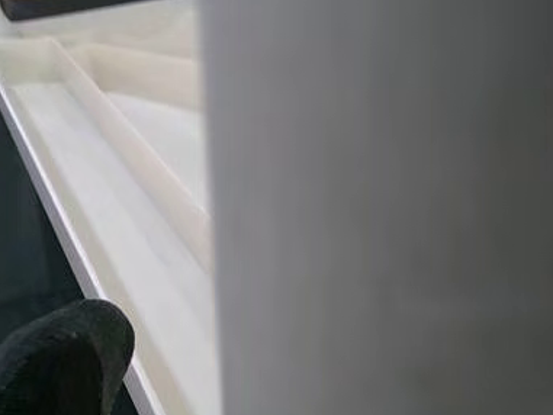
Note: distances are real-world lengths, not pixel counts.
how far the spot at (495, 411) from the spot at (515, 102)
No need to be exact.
60mm.

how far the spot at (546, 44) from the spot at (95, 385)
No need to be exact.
83mm.

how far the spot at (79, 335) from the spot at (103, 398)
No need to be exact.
17mm.

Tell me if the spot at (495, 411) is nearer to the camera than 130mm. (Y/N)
Y.

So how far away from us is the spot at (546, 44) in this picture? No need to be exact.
95mm.

